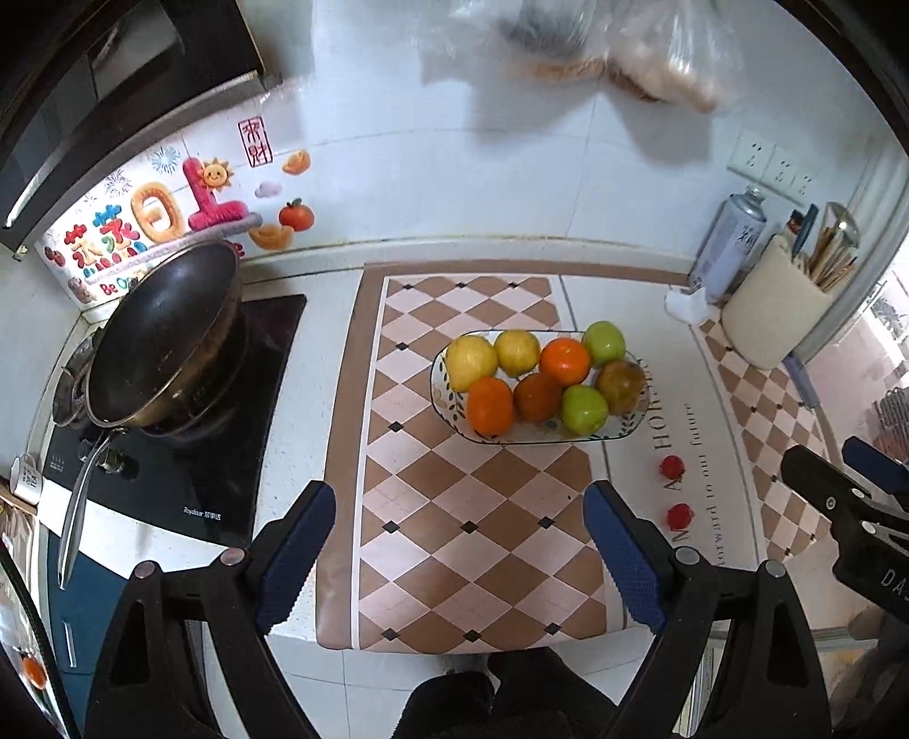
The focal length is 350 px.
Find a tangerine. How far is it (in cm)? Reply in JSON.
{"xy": [490, 403], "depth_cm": 35.9}
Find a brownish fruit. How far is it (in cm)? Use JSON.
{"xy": [620, 381], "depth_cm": 36.8}
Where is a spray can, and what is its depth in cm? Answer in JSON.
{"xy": [730, 252], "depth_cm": 42.9}
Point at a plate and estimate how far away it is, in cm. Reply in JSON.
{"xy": [446, 401], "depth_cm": 40.9}
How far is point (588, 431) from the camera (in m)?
0.367
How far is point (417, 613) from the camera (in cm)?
30.1
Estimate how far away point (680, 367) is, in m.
0.455
